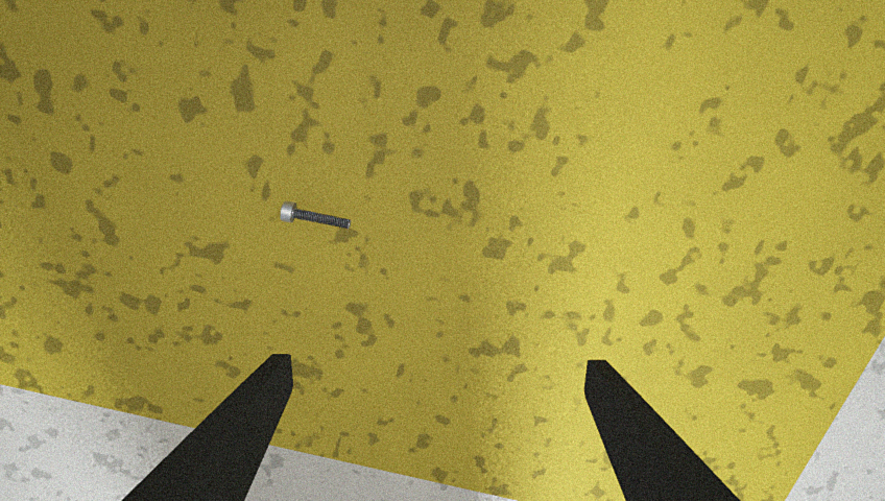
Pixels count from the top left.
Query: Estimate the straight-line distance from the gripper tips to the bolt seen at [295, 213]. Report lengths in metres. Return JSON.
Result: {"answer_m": 0.09}
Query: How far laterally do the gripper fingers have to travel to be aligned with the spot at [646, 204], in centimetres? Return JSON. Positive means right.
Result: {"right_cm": 8}
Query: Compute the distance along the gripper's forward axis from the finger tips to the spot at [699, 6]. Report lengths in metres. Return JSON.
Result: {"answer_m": 0.07}
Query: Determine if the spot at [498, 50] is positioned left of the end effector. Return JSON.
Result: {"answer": false}
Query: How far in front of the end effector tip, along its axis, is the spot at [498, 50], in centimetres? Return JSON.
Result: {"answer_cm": 7}
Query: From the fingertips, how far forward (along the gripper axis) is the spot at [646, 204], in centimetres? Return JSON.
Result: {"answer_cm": 7}
